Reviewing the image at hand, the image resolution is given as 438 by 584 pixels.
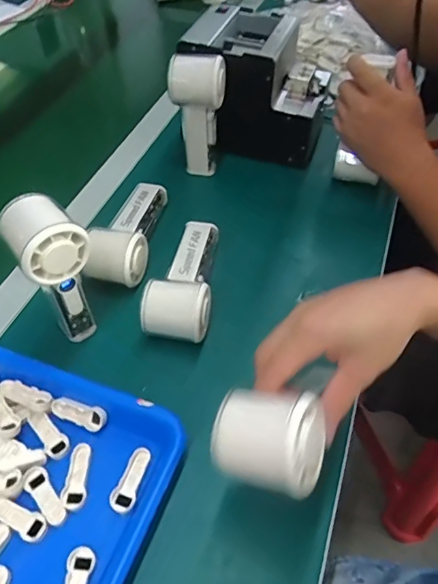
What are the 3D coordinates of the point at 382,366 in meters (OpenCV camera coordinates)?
(0.117, 0.053, 0.349)

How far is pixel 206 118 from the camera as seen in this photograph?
1.913 ft

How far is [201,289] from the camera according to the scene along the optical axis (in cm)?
46.4

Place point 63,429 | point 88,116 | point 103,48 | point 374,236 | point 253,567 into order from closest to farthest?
point 253,567
point 63,429
point 374,236
point 103,48
point 88,116

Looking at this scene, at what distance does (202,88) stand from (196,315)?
261 mm

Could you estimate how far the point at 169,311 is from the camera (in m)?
0.455

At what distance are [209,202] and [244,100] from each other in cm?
13.6

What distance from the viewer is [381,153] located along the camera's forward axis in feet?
1.764

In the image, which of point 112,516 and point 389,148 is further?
point 389,148

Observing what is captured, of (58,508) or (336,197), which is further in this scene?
(336,197)

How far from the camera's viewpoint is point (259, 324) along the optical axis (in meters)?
0.500

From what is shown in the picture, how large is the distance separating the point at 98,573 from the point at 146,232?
331mm

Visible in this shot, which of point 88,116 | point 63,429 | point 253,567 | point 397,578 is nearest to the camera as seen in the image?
point 253,567

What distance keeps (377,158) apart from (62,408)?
0.419 metres

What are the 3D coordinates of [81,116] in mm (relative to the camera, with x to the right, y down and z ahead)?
(-431, -551, 1519)

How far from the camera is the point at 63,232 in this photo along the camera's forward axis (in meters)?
0.382

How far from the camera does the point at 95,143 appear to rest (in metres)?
1.602

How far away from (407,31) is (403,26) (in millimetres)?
14

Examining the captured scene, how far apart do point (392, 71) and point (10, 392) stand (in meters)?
0.505

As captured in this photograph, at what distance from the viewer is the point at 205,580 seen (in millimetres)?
357

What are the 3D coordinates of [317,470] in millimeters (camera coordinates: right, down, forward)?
(63, 114, 314)

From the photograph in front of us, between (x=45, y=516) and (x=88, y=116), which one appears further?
(x=88, y=116)

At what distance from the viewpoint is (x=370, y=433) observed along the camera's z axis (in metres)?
0.976
